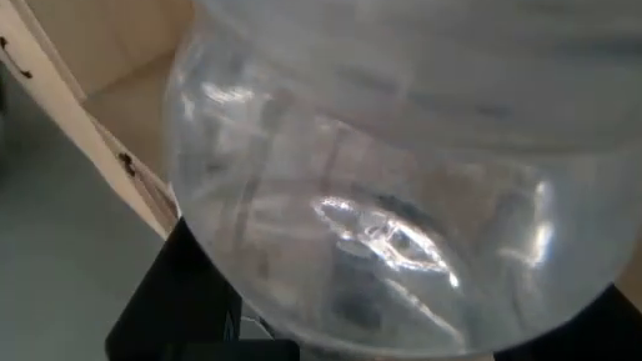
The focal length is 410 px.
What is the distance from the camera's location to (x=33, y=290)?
1.407 metres

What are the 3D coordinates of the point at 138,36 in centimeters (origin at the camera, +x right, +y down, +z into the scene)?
(-40.2, -31.6, 87.1)

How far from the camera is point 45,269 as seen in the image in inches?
57.55

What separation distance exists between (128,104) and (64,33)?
0.175m

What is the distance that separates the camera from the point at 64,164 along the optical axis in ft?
6.025

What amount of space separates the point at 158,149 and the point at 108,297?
86.6 cm

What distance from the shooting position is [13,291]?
1412 mm

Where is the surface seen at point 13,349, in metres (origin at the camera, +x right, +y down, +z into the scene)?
(-0.972, 0.532, 1.274)

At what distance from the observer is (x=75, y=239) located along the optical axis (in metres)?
1.539

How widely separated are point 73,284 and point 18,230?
42.3 centimetres

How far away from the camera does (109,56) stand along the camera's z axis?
0.851m

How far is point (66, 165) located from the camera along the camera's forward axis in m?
1.828

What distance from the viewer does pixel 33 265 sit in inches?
58.26

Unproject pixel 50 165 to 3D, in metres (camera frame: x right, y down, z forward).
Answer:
(-1.250, -0.070, 1.840)

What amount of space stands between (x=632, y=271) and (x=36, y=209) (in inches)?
76.70

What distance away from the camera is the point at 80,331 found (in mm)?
1290
